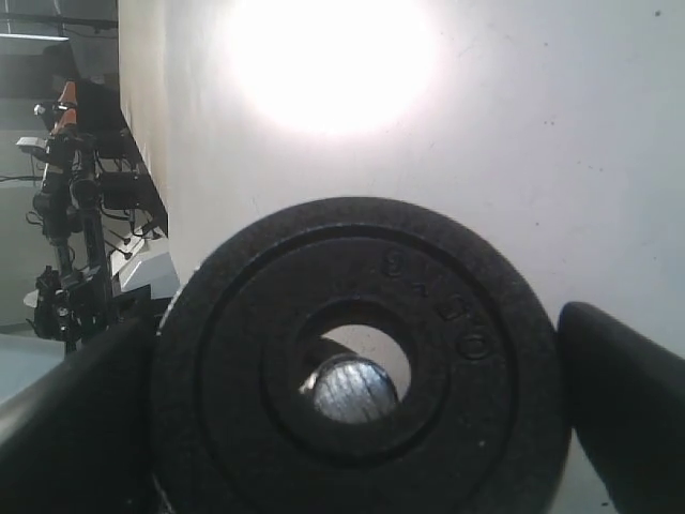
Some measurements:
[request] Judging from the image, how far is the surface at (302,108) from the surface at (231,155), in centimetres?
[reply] roughly 20.4 cm
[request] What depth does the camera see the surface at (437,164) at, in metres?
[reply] It's 0.228 m away.
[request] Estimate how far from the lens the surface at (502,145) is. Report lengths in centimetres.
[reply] About 19.1 cm.
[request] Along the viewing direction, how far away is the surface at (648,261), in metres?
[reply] 0.140 m.
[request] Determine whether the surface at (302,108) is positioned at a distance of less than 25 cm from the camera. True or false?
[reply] False
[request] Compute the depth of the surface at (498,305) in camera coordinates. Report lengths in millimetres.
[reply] Looks like 100 mm.
